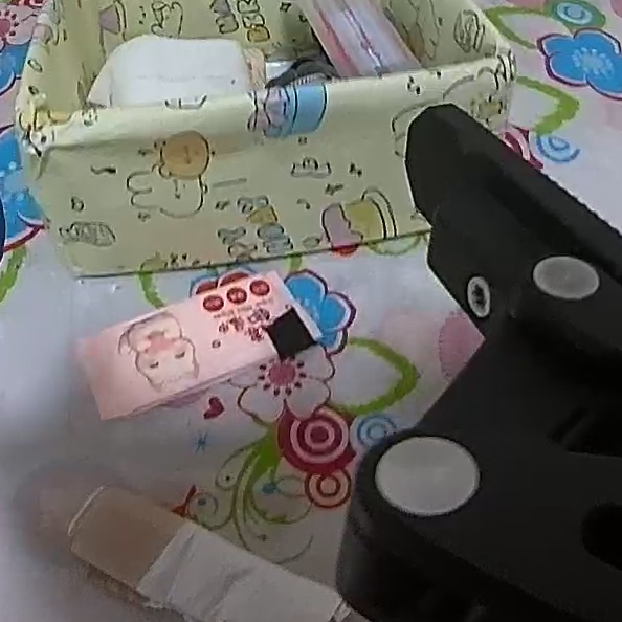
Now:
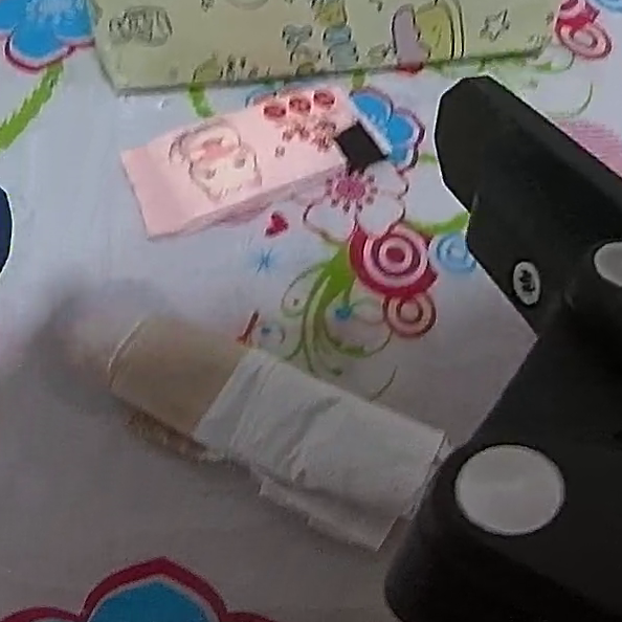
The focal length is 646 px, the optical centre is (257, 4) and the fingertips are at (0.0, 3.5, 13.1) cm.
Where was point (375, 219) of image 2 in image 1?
[302, 402]
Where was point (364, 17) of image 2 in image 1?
[294, 215]
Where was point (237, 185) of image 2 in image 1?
[177, 376]
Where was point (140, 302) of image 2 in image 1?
[95, 476]
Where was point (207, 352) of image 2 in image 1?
[149, 523]
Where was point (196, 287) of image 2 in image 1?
[142, 464]
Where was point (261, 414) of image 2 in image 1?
[192, 576]
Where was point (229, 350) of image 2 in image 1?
[168, 521]
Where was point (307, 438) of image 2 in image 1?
[227, 598]
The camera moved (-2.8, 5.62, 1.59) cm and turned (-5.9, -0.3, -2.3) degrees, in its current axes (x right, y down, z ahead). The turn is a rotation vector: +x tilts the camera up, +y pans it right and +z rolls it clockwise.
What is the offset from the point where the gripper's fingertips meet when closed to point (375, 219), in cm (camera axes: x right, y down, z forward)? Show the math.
Same point in image 1: (302, 402)
Lens distortion: too large to triangulate
Depth by eye ≈ 21.0 cm
Right of the camera ≈ 4.0 cm
Down from the camera ≈ 7.4 cm
Offset = (right, down, depth) − fingertips = (4.0, 7.4, 21.0) − (0.0, 3.5, 13.1) = (4.0, 3.9, 7.9) cm
Between the fingers? no
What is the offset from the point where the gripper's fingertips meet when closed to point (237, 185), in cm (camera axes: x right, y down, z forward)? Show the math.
Same point in image 1: (177, 376)
Lens distortion: too large to triangulate
Depth by eye ≈ 21.3 cm
Right of the camera ≈ -0.7 cm
Down from the camera ≈ 6.2 cm
Offset = (right, down, depth) − fingertips = (-0.7, 6.2, 21.3) − (0.0, 3.5, 13.1) = (-0.7, 2.7, 8.2) cm
Between the fingers? no
